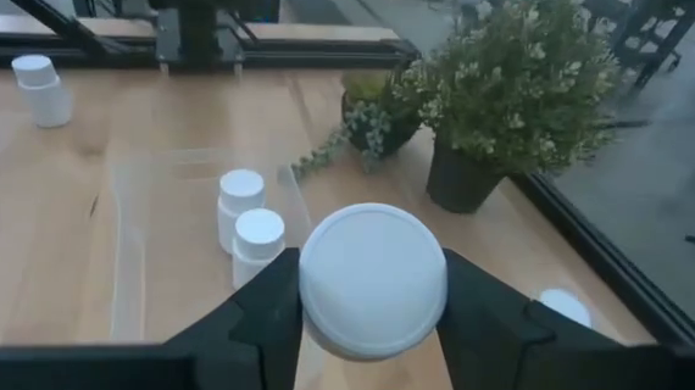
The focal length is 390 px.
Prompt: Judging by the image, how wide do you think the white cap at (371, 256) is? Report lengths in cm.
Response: I'd say 3.3 cm.

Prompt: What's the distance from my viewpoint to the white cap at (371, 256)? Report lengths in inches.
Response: I'd estimate 3.4 in.

